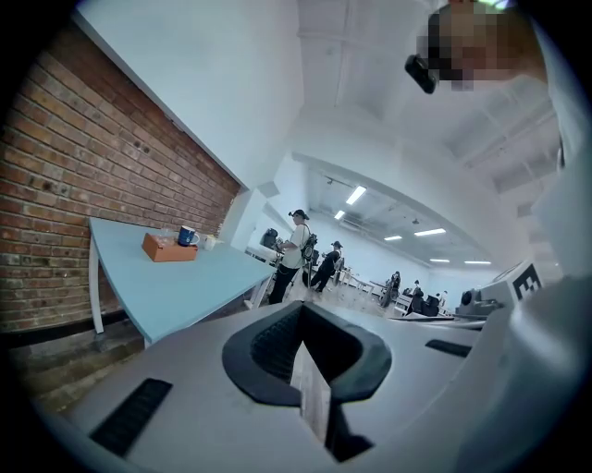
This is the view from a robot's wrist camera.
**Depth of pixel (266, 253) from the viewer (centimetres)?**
about 203.5 cm

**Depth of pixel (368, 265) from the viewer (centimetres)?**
about 505.6 cm

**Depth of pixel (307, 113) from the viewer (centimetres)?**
about 164.5 cm

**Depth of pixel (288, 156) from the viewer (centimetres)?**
about 159.8 cm

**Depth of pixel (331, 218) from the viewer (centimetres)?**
about 534.0 cm

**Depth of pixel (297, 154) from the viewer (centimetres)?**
about 163.3 cm

